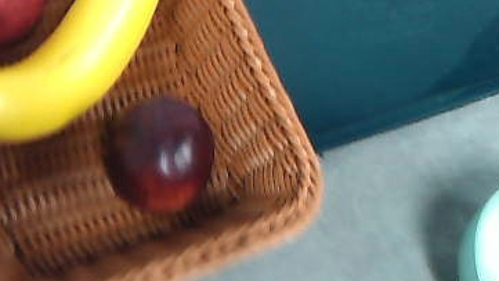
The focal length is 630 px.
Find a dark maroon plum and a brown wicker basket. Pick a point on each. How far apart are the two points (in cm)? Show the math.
Dark maroon plum: at (159, 154), depth ≈ 31.9 cm
Brown wicker basket: at (275, 134), depth ≈ 35.9 cm
Offset in the image plane ≈ 5.9 cm
Depth offset = 35.9 - 31.9 = 4.0 cm
Straight-line distance = √(offset in the image plane² + depth offset²) = √(5.9² + 4.0²) = 7.1 cm
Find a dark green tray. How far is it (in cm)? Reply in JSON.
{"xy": [391, 21], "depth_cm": 47.7}
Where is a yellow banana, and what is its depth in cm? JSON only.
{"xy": [68, 50], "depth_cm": 34.1}
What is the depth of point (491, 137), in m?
0.468
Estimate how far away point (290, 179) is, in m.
0.350
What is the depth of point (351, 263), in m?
0.400
